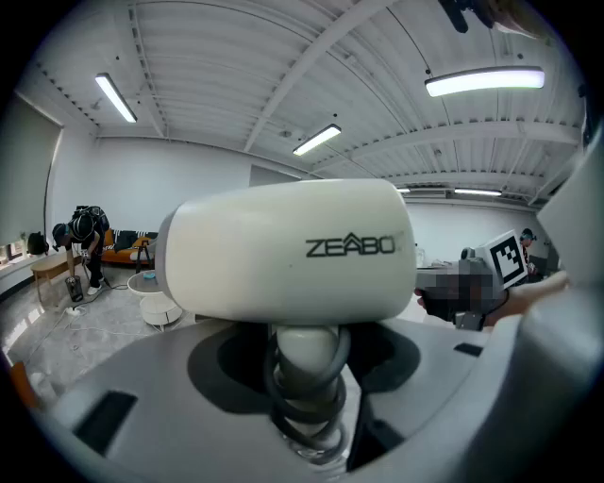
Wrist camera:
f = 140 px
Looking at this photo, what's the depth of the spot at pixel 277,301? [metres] 0.06 meters
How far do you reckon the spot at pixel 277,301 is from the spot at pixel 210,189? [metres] 3.49 meters
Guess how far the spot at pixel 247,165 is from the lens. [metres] 3.06 meters
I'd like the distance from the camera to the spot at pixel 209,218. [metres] 0.07 meters
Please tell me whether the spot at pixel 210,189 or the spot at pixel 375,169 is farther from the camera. the spot at pixel 375,169
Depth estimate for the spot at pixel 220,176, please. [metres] 2.75 meters
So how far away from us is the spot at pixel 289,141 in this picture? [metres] 2.58 meters
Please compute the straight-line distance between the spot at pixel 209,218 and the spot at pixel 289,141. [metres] 3.26 meters
